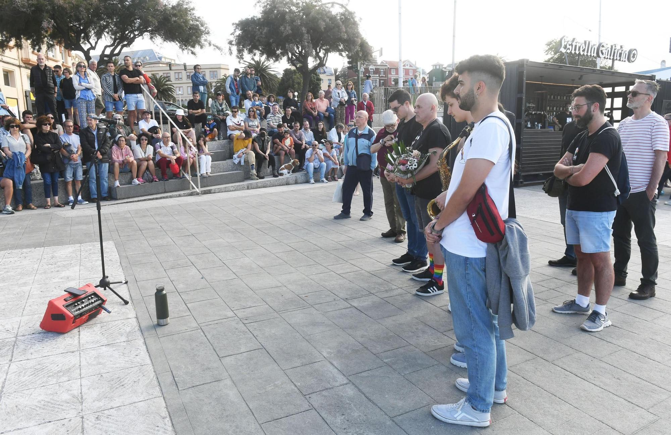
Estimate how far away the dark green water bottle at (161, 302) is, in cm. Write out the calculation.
Opposite edges: (159, 283), (163, 325)
Physical span ≈ 37.0 cm
Apparent span = sqrt((163 - 159)^2 + (325 - 283)^2) = 42 px
Focal length ≈ 460 px
Distance = focal length * physical span / apparent span = 460 * 37.0 / 42 = 405.2 cm
